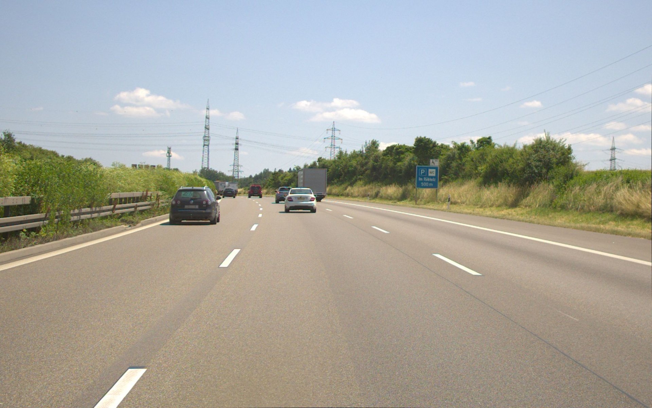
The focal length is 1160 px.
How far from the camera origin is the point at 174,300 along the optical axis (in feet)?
49.4

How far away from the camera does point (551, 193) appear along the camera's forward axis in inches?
2616

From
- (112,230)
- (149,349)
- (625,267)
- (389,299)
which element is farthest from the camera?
(112,230)

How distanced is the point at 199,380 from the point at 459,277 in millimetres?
10710

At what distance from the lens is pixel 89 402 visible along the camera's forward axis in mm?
8050

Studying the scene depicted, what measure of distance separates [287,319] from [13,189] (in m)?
13.8

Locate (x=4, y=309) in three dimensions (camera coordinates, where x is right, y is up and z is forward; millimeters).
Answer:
(-3782, -1285, 13794)

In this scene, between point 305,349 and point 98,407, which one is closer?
point 98,407

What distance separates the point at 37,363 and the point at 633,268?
48.9ft

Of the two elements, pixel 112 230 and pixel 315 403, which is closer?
pixel 315 403

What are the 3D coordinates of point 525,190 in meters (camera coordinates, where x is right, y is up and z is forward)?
(12.65, 0.57, 72.86)

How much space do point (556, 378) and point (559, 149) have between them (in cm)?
6481

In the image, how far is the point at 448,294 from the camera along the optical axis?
637 inches

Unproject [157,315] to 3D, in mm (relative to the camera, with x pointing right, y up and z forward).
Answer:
(-1907, -1308, 13335)

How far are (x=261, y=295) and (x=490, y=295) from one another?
10.4ft

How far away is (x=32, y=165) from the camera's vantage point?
2784 centimetres

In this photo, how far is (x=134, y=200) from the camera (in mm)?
46221

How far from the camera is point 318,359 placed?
33.1 feet

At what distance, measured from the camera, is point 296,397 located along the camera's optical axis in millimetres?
8213

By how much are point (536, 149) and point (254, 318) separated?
67737 mm

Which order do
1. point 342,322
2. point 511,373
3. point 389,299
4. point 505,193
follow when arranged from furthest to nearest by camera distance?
point 505,193 → point 389,299 → point 342,322 → point 511,373

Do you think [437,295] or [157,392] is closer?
[157,392]

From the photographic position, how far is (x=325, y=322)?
41.6ft
